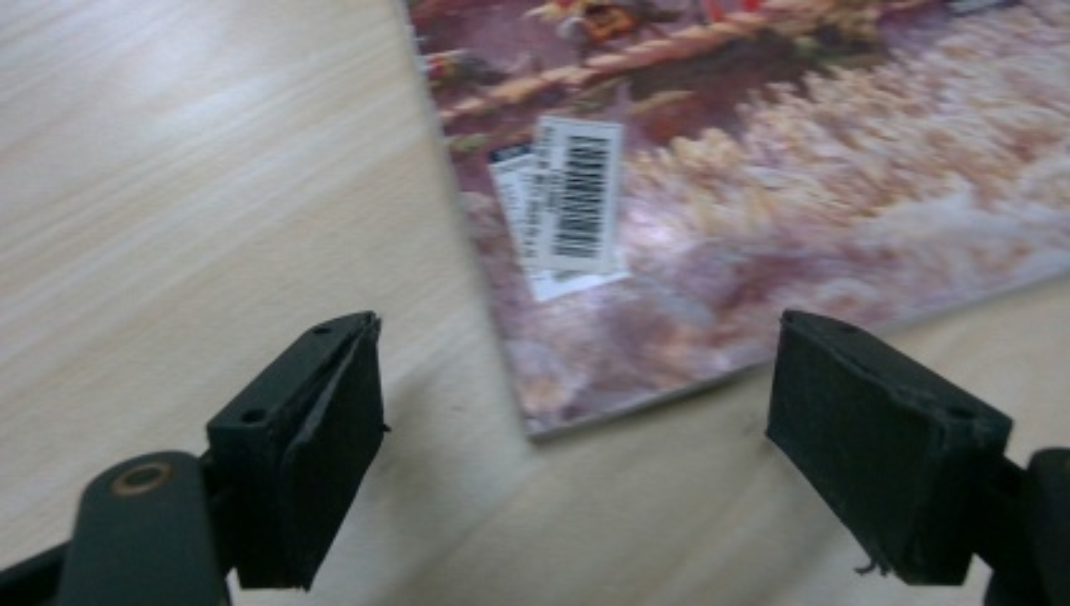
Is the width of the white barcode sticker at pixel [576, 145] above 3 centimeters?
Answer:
no
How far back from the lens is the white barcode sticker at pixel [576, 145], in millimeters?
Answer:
I'd estimate 132 millimeters.
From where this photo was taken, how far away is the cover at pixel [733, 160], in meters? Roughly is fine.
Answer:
Somewhere near 0.12 meters.
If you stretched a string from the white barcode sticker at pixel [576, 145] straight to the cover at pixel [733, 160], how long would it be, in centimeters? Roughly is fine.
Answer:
My estimate is 4 centimeters.
